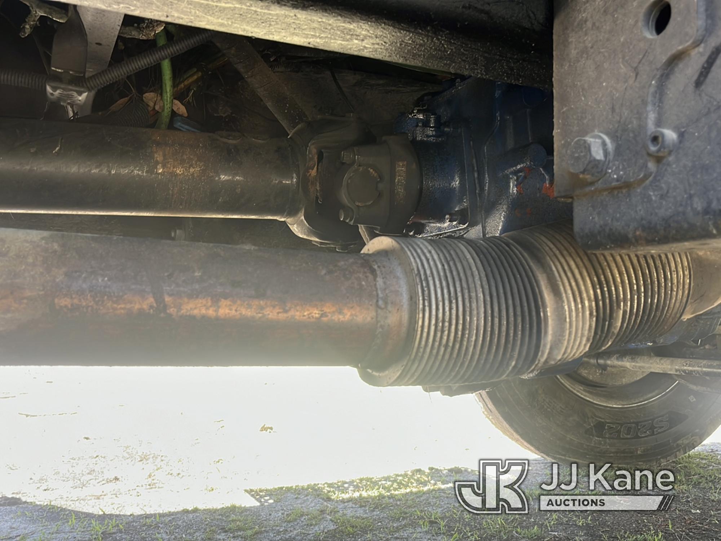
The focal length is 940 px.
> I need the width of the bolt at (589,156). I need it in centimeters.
~2.8 cm
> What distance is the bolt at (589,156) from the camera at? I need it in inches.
~25.1 in
